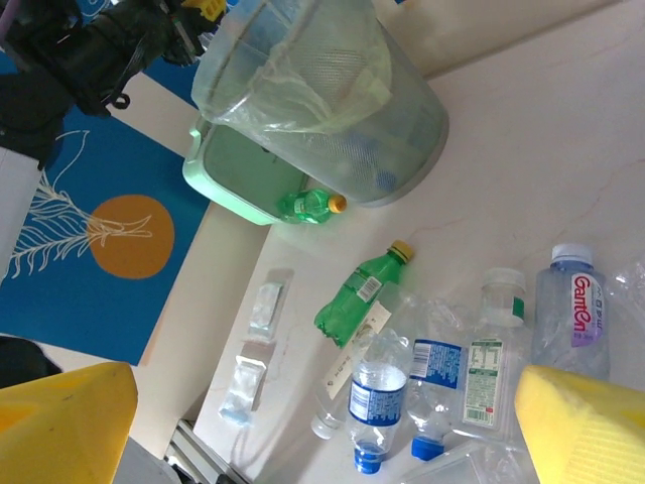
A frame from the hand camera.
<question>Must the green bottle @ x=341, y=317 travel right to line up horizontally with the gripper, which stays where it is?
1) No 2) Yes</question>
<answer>1</answer>
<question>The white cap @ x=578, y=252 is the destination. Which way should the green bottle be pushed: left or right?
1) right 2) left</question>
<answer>1</answer>
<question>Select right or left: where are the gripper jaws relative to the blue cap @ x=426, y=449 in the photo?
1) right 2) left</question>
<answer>2</answer>
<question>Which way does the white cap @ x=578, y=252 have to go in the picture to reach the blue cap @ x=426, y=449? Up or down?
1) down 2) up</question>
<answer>1</answer>
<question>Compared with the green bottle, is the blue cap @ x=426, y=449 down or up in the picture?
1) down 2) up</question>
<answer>1</answer>
